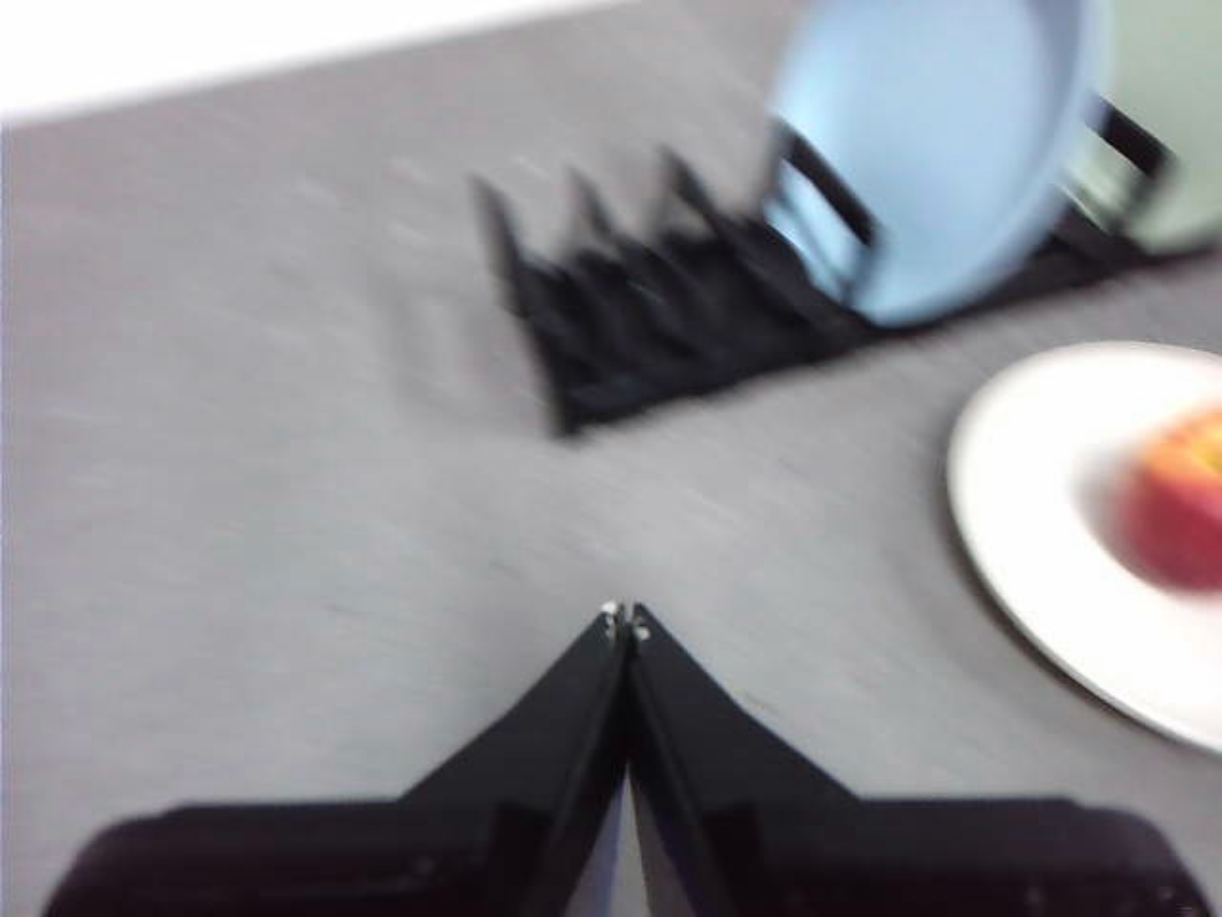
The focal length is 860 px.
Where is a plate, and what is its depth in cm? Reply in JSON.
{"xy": [1045, 438], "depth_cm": 41.9}
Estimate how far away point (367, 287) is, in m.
0.543
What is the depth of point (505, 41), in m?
0.740
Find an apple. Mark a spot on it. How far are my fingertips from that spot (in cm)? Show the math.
Where the fingertips would meet: pixel (624, 634), depth ≈ 13.3 cm
Apple: pixel (1173, 495), depth ≈ 33.7 cm
Forward = object depth - fingertip depth = 33.7 - 13.3 = 20.4 cm
Right of the fingertips ≈ 21.2 cm
Down from the fingertips ≈ -1.3 cm
Distance = √(forward² + right² + down²) = √(20.4² + 21.2² + (-1.3)²) = 29.4 cm
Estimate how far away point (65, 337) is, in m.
0.528
